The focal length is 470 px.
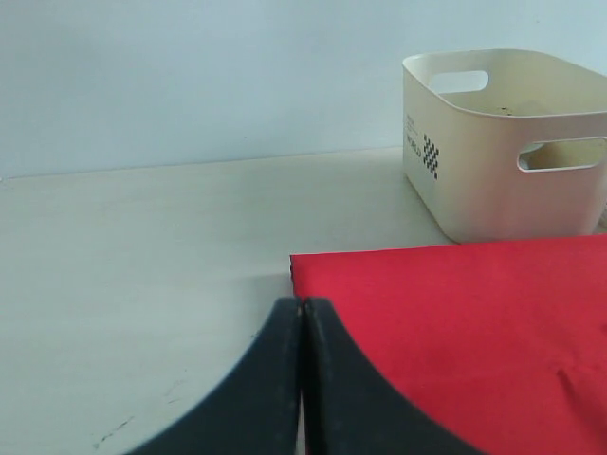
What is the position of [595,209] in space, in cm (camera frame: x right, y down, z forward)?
(28.7, 0.3, 46.2)

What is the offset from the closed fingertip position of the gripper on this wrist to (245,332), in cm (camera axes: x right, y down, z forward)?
(-4.8, 7.0, 26.1)

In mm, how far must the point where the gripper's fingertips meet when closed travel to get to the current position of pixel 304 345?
21

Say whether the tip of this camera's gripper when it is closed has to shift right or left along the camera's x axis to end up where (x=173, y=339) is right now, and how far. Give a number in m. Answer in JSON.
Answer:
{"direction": "left", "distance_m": 0.105}

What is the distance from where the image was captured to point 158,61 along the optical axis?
1.939 ft

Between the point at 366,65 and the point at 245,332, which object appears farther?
the point at 366,65

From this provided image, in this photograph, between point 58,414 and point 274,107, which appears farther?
point 274,107

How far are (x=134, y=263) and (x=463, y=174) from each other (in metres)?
0.330

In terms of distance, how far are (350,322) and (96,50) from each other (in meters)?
0.455

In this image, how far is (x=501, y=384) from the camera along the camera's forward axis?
31.8 centimetres

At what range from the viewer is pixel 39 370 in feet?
1.168

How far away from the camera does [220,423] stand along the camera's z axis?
0.065 metres

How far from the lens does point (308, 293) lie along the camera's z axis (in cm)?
39.1

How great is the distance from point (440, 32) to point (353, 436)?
2.122 ft

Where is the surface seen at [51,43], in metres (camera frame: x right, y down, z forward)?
(-0.298, -0.195, 0.563)

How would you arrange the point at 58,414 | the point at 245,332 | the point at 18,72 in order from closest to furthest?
the point at 58,414 < the point at 245,332 < the point at 18,72

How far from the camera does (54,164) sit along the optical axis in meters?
0.641

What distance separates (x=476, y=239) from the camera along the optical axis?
1.528ft

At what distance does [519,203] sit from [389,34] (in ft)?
0.987

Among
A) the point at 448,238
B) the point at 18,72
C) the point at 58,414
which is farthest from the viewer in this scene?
the point at 18,72

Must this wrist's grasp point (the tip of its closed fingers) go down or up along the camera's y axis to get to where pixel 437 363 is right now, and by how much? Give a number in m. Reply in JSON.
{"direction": "down", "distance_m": 0.080}

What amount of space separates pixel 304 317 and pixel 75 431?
0.930 ft

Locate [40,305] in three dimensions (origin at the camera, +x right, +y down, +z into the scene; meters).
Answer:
(-0.232, 0.088, 0.419)

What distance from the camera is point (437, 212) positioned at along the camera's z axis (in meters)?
0.498

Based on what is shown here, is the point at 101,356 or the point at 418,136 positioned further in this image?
the point at 418,136

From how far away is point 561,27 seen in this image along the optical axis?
25.50 inches

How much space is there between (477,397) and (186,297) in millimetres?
249
